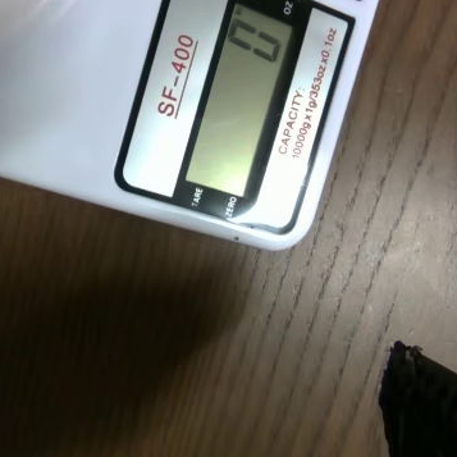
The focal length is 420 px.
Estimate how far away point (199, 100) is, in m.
0.12
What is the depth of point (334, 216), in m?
0.15
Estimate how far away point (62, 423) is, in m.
0.14
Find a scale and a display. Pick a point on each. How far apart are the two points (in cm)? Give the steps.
Scale: at (156, 106), depth ~ 11.4 cm
Display: at (247, 72), depth ~ 11.9 cm
Difference across the image ~ 2.8 cm
Depth difference = 11.9 - 11.4 = 0.5 cm
Straight-line distance = sqrt(difference across the image**2 + depth difference**2) = sqrt(2.8**2 + 0.5**2) = 2.8 cm
